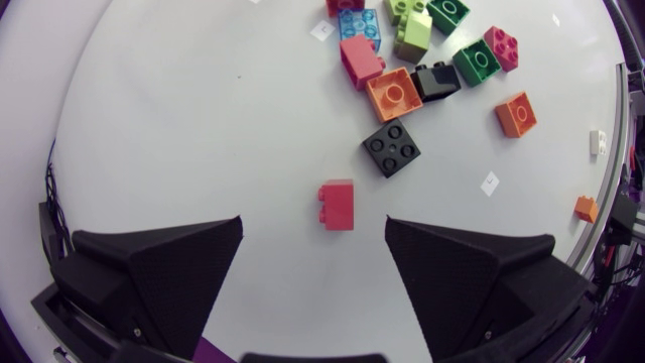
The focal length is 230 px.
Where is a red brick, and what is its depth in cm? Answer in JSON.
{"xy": [338, 205], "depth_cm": 14.8}
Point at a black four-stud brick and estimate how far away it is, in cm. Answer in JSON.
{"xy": [392, 148], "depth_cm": 15.3}
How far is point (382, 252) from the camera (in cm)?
17.6
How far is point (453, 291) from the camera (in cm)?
4.9
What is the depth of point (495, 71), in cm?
13.1
